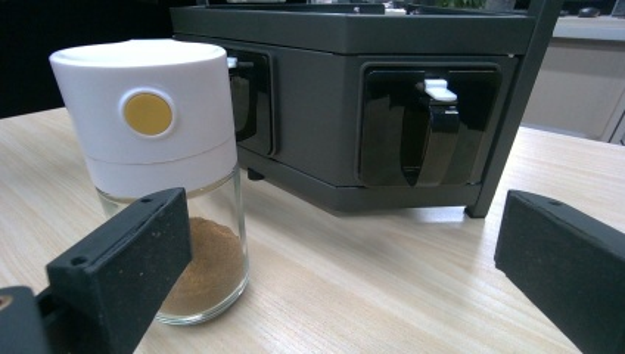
Query: How far from the camera would you say the rack at pixel (354, 103) is? Use centimeters. Number only.
Result: 11.4
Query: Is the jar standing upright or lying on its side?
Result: Standing upright
Query: I'm trying to tell which is farther from the camera, the dark handle at pixel (434, 129) or the surface at (179, 182).
Result: dark handle at pixel (434, 129)
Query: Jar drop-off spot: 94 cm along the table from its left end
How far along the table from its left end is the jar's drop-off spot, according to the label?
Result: The jar's drop-off spot is 94 cm along the table from its left end.
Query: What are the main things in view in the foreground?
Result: A jar of brown powder, a dark grey rack, a wooden table and gripper fingers
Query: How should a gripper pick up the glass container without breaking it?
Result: Grip it gently around its sides and keep it upright while lifting.
